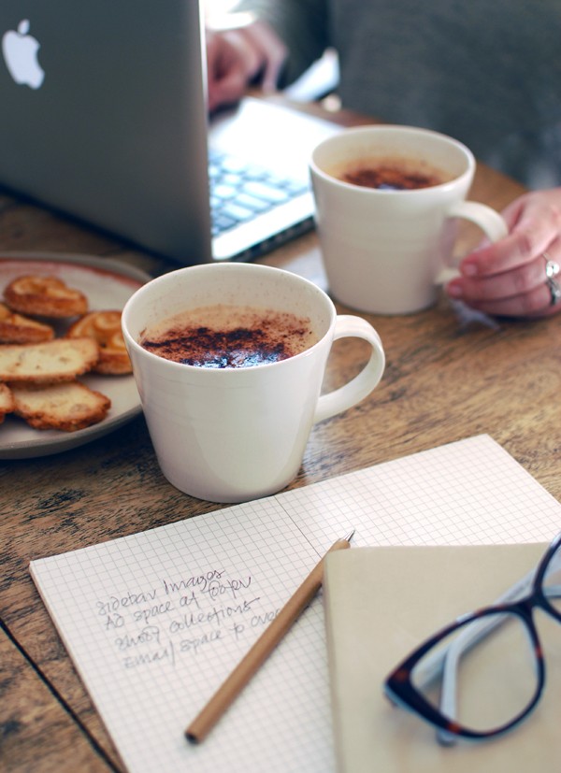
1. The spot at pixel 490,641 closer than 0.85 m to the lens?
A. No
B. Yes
B. Yes
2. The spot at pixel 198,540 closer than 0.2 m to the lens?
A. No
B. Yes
A. No
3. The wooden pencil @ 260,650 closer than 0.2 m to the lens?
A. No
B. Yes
A. No
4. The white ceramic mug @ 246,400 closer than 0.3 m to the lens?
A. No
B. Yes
A. No
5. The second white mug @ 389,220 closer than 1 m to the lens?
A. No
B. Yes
B. Yes
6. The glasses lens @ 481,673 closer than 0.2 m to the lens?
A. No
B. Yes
A. No
